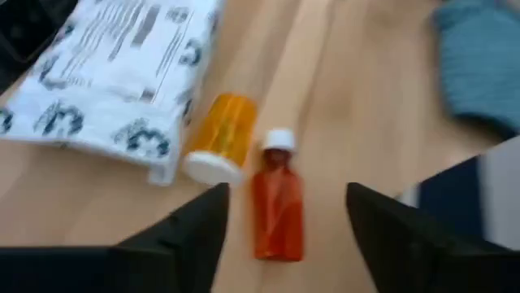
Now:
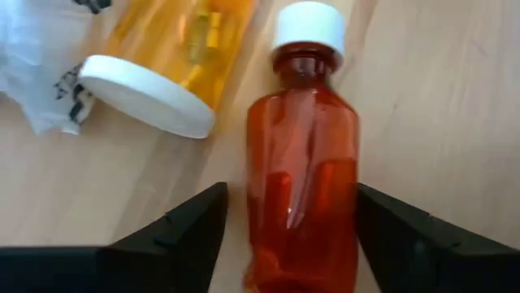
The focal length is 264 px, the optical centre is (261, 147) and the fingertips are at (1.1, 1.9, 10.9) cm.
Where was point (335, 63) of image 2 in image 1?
[290, 155]
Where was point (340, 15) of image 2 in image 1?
[292, 134]
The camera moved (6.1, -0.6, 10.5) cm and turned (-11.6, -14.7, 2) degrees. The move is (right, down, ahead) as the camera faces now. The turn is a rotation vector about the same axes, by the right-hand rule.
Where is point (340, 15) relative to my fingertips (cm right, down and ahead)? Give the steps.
In image 1: (292, 134)
Lens distortion: small
Without the rotation = (292, 134) rotated by (11.6, 14.7, -2) degrees = (365, 74)
Parallax in y = 74 - 15 = 59 px
Pixels from centre = 74 - 147 = -73 px
Depth = (focal length * move down - pixels from centre * move ahead) / parallax = (264 * (-0.6) - (-73) * 10.5) / 59 = (-158.4 - (-766.5)) / 59 = 608.1 / 59 = 10.3 cm
Right of the camera = (x - centre x) * depth / focal length = (340 - 261) * 10.3 / 264 = 3.1 cm
Down from the camera = (y - centre y) * depth / focal length = (15 - 147) * 10.3 / 264 = -5.2 cm
From the fingertips = (right, down, depth) - fingertips = (3.1, -5.2, 10.3) - (1.1, 1.9, 10.9) = (2.0, -7.1, -0.6) cm
Would closing now pinch that exact spot? no
